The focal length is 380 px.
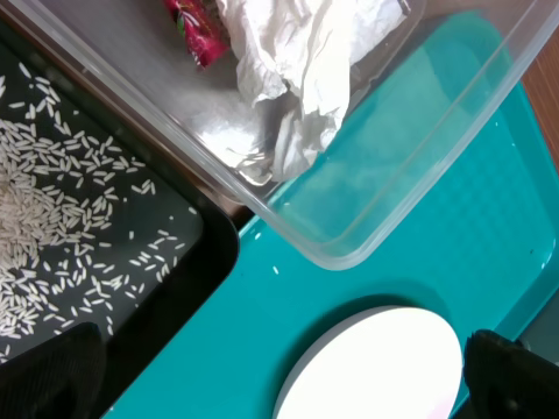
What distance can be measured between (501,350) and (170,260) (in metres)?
0.190

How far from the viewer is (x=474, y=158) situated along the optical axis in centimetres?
31.3

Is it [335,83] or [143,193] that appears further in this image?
[143,193]

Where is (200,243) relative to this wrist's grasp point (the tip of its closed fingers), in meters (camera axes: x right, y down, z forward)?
(-0.049, -0.013, 0.141)

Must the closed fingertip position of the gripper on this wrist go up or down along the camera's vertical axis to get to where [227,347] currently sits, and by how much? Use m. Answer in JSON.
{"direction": "down", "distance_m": 0.062}

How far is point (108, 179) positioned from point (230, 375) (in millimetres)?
158

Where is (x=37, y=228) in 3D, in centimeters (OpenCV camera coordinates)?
(-12.8, 1.0, 20.0)

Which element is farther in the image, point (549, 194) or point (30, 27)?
point (549, 194)

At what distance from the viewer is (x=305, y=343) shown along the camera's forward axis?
11.35 inches

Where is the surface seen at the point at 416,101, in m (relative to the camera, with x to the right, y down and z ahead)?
(0.097, -0.077, 0.267)

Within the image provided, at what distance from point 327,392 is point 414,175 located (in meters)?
0.218

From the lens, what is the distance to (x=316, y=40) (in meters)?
0.177

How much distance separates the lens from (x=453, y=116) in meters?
0.165

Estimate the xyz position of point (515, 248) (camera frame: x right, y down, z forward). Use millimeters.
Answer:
(230, 38, 363)

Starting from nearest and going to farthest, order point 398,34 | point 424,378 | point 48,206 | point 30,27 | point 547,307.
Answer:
point 30,27, point 48,206, point 398,34, point 424,378, point 547,307

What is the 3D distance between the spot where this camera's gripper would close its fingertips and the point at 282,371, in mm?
211

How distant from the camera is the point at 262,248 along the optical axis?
0.255 metres

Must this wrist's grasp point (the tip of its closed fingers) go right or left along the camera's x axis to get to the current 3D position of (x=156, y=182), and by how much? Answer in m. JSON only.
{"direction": "left", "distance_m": 0.071}

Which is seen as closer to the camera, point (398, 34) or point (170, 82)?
point (170, 82)

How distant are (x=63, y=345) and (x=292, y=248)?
192 mm

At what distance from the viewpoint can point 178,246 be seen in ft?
0.761

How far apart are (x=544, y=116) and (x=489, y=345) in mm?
339

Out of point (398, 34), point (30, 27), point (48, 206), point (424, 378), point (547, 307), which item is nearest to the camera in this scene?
point (30, 27)

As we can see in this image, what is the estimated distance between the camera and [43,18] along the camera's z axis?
0.181m

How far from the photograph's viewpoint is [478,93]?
0.164 meters

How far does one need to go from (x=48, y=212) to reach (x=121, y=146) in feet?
0.170

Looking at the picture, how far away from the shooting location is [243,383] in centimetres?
27.4
